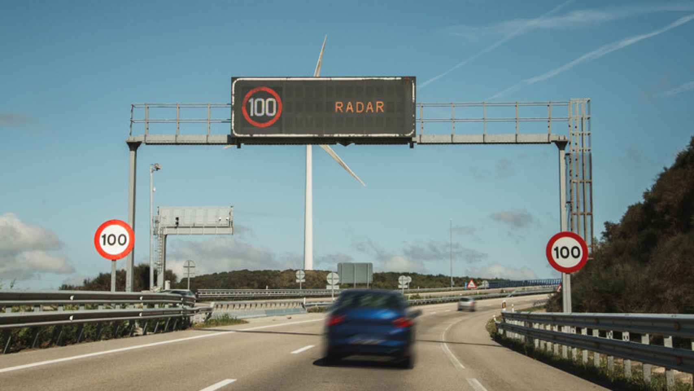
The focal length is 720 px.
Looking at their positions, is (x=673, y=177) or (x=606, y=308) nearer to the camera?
(x=606, y=308)

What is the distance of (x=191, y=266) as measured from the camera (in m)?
50.7

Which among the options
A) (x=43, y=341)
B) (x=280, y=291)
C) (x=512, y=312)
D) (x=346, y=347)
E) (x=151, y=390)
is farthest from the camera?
(x=280, y=291)

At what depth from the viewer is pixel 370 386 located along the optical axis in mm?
9812

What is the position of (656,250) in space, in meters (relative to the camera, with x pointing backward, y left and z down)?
(-28.14, -12.17, 2.17)

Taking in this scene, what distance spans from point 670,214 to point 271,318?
68.2ft

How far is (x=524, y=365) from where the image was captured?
45.8ft

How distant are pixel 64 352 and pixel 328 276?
41687 mm

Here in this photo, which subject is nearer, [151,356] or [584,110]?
[151,356]

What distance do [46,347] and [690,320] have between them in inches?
468

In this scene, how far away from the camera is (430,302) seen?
7669 cm

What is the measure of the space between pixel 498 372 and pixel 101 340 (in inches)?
366

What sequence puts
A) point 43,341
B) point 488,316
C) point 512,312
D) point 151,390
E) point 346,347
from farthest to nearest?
point 488,316 > point 512,312 > point 43,341 > point 346,347 > point 151,390

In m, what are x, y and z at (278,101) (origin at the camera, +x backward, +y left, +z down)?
(-22.50, 2.14, -2.96)

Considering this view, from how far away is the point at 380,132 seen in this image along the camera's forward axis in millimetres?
22266

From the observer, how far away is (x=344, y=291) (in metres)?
13.5

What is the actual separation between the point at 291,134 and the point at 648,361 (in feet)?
47.6

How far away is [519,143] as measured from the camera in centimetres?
2309

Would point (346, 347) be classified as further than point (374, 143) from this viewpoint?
No

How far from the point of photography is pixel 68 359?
11961 millimetres

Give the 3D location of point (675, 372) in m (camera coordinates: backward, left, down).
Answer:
(-14.43, -6.62, 3.56)

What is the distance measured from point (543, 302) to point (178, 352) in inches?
2668

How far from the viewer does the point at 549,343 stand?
676 inches
